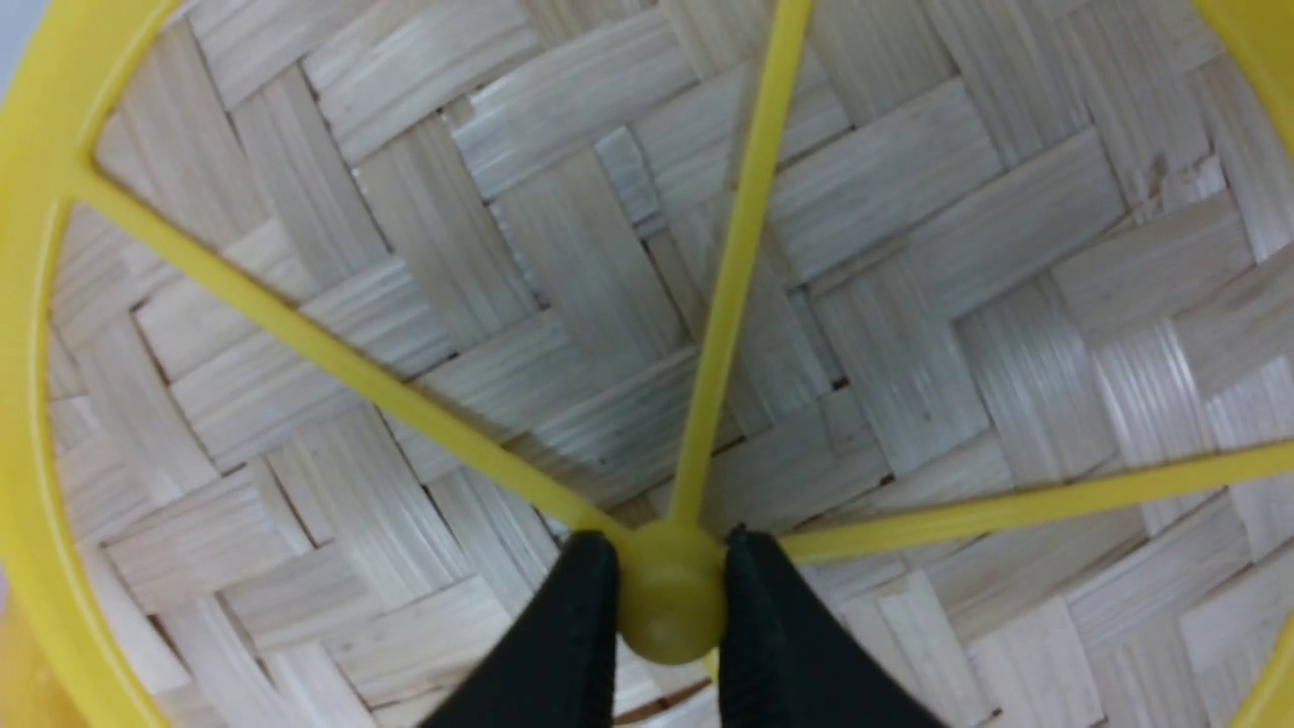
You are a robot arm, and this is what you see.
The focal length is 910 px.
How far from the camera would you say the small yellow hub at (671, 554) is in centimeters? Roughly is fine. 11 cm
